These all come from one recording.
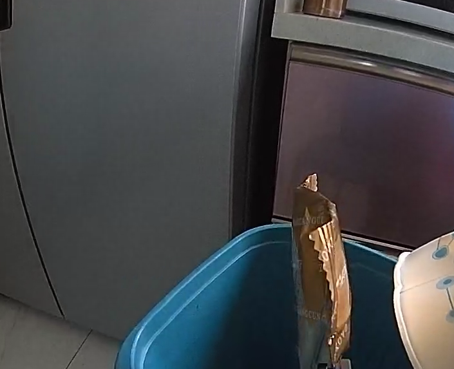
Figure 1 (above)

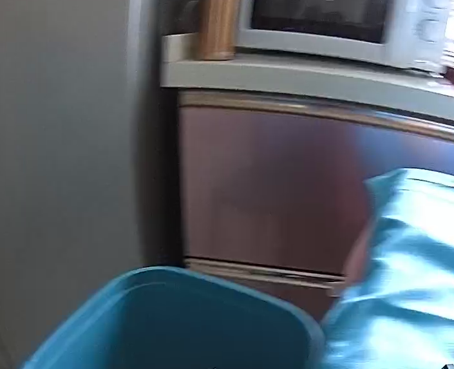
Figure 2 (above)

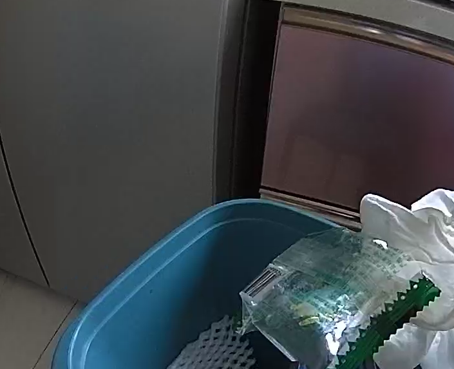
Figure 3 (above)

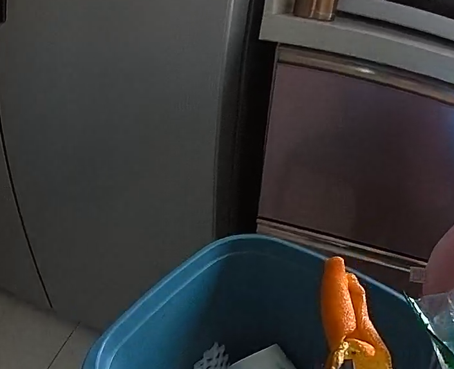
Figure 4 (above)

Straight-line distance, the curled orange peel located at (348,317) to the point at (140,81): 53.7 centimeters.
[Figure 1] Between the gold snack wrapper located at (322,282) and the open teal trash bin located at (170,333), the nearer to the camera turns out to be the gold snack wrapper.
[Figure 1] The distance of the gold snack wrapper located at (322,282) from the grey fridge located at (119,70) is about 56.7 centimeters.
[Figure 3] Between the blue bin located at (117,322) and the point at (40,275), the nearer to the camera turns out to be the blue bin located at (117,322).
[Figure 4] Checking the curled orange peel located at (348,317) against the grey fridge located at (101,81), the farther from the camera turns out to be the grey fridge.
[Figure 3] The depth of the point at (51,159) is 74.3 centimeters.
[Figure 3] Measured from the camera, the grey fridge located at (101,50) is 57.9 centimeters away.
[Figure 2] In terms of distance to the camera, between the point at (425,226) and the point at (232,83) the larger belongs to the point at (232,83).
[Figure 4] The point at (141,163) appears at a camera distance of 67.3 centimeters.
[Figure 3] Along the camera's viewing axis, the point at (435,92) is 51.1 centimeters out.
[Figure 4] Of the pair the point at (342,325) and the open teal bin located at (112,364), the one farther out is the open teal bin located at (112,364).
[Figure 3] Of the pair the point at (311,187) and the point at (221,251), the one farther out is the point at (311,187).
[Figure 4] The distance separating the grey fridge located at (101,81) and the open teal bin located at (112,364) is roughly 51.0 centimeters.
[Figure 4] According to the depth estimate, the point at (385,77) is 55.0 centimeters from the camera.
